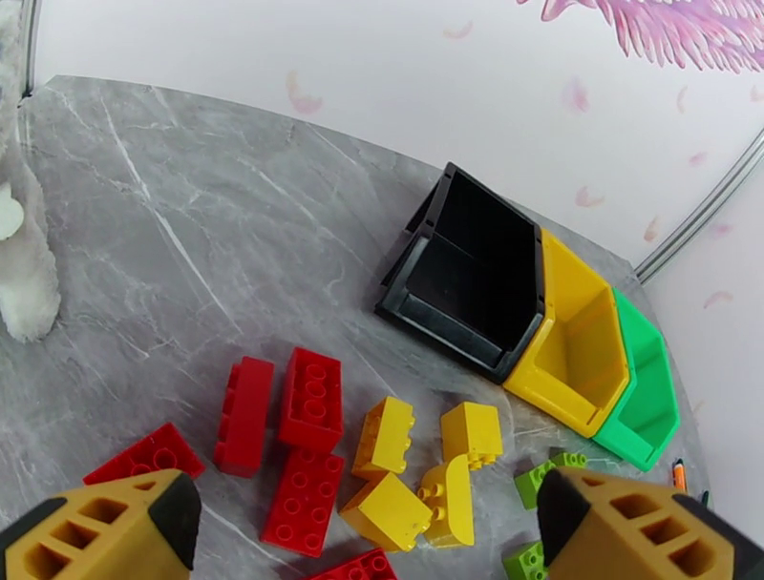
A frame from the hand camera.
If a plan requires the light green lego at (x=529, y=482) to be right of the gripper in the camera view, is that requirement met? yes
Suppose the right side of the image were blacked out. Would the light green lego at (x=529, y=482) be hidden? yes
